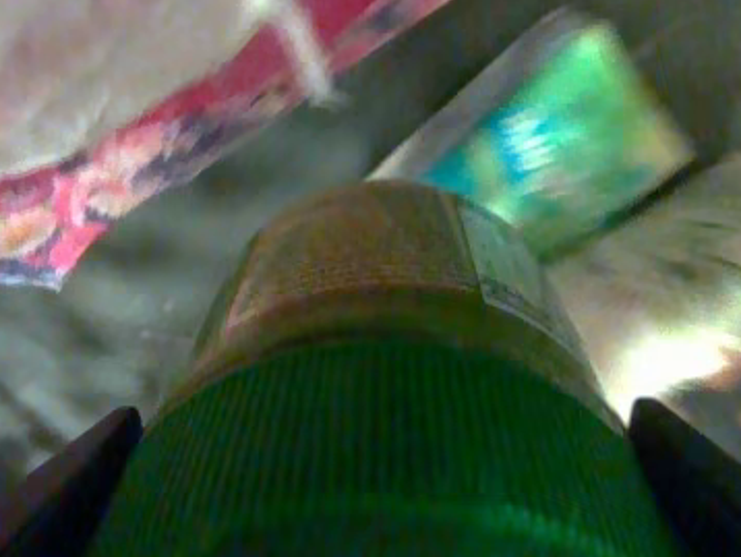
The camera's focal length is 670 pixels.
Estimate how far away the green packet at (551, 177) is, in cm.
18.4
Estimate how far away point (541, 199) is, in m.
0.177
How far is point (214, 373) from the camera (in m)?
0.074
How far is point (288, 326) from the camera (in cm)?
7.5
